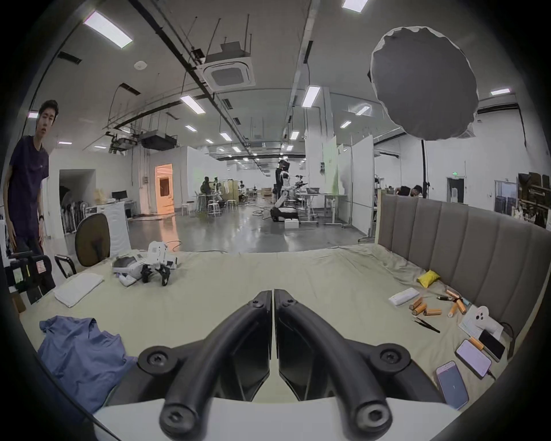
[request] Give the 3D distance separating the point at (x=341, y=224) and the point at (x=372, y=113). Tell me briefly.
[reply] I get 5.88 m.
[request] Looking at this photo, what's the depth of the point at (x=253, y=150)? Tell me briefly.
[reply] Depth: 7.24 m.
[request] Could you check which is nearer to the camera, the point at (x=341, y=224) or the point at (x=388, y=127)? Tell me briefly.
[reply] Closer: the point at (x=341, y=224)
